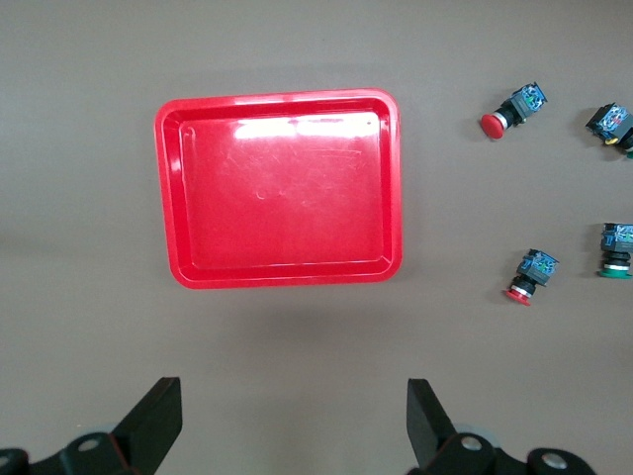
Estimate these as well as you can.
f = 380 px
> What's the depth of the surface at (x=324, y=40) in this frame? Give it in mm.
About 518 mm.
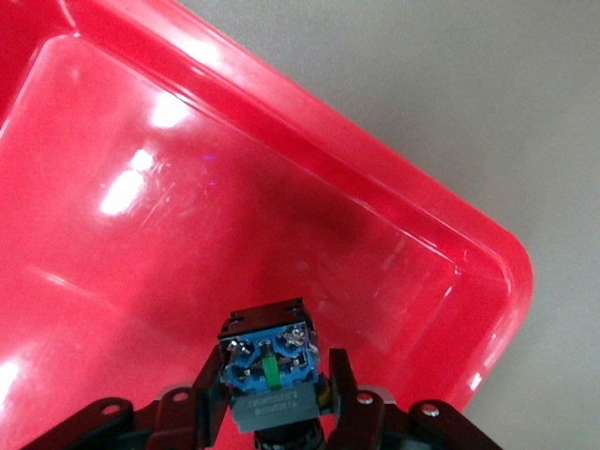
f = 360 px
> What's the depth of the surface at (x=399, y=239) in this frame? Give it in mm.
About 184 mm.
